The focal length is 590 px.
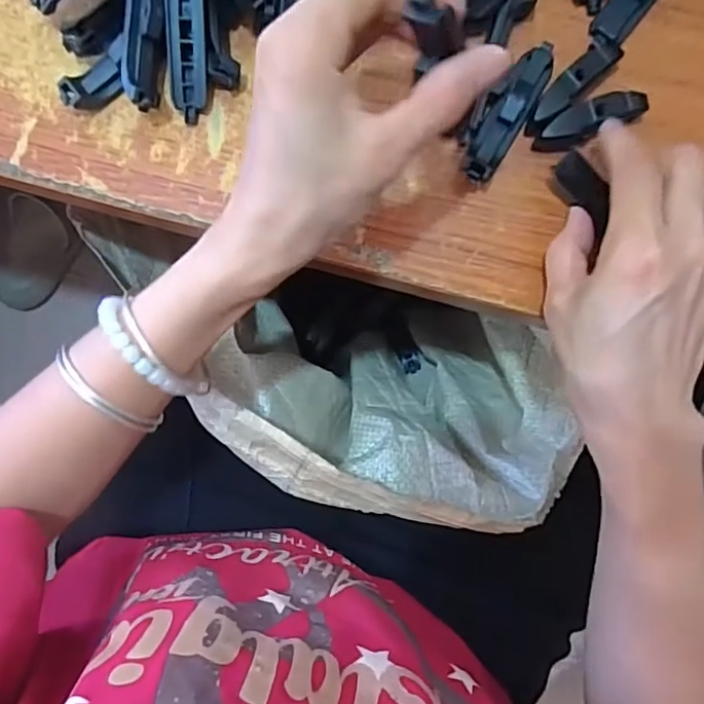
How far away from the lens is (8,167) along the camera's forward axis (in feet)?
1.02

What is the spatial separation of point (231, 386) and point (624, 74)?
28.1 centimetres

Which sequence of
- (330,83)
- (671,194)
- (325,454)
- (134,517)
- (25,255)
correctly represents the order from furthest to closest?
1. (25,255)
2. (325,454)
3. (134,517)
4. (671,194)
5. (330,83)

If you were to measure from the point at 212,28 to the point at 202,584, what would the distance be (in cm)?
26.7

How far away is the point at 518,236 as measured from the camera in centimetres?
32.6

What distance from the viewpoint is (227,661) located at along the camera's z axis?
0.20m

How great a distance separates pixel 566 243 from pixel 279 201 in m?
0.15

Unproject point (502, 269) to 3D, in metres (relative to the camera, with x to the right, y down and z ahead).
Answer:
(0.075, -0.040, 0.326)

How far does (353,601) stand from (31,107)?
0.31m

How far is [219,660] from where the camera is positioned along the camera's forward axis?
0.20 meters

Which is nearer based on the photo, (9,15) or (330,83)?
(330,83)

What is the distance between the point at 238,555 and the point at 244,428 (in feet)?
0.26

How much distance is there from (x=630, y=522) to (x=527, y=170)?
0.18 meters

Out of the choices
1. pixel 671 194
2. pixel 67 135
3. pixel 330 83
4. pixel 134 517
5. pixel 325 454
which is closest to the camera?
pixel 330 83

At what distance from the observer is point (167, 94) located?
1.019 feet

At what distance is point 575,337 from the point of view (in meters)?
0.28

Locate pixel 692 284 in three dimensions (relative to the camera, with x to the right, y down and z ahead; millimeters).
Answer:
(135, -25, 263)

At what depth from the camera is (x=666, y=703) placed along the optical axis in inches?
11.48

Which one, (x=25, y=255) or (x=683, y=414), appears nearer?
(x=683, y=414)

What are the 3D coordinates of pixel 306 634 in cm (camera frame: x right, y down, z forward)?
(-2.1, 12.6, 24.7)

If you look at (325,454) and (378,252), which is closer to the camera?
(378,252)

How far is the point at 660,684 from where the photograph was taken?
293 millimetres

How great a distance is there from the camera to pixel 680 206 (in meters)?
0.27
